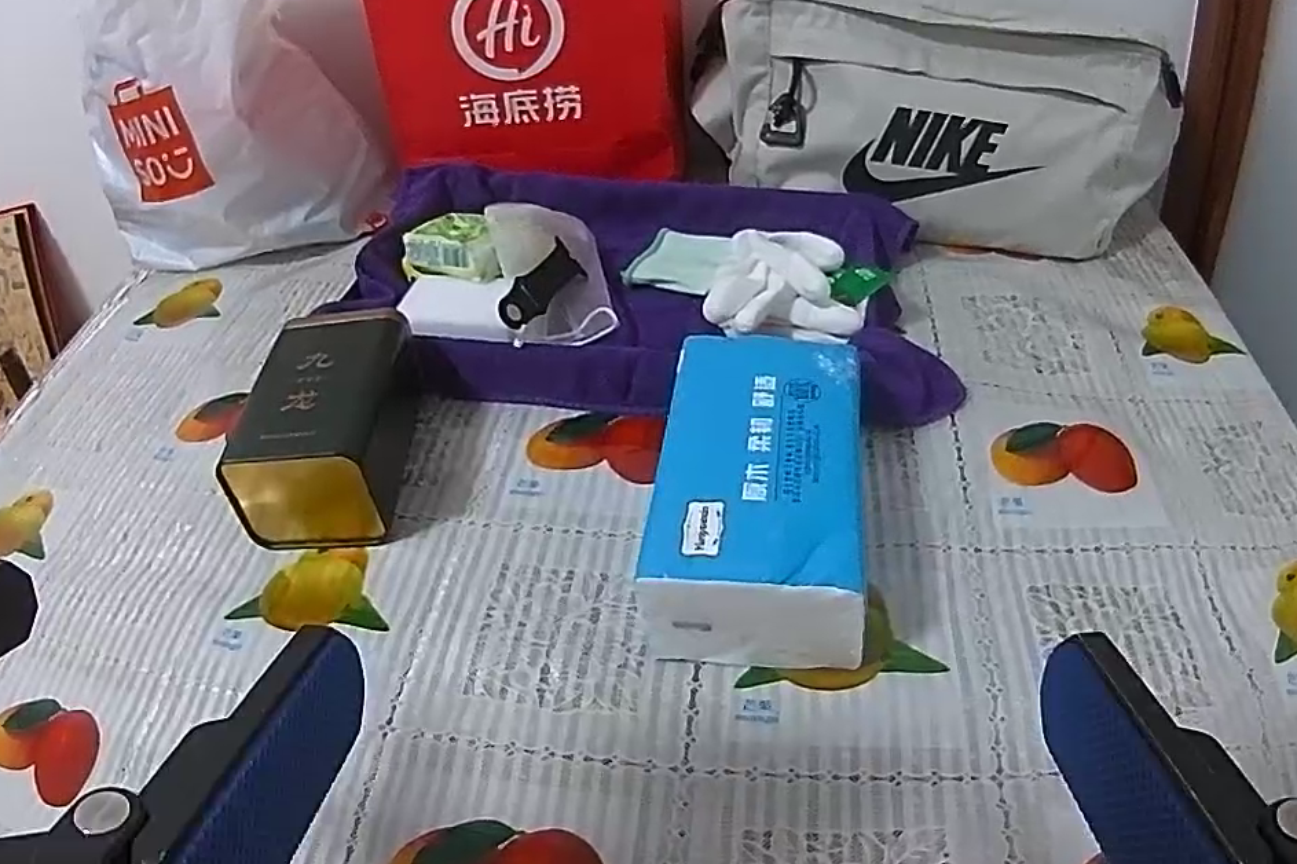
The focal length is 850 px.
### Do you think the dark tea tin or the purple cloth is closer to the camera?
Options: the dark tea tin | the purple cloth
the dark tea tin

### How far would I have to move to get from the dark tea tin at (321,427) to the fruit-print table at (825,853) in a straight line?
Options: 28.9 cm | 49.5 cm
28.9 cm

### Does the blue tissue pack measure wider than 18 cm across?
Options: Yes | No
No

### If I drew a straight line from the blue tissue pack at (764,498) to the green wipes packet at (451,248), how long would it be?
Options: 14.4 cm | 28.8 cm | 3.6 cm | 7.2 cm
28.8 cm

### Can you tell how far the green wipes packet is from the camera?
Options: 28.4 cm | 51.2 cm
51.2 cm

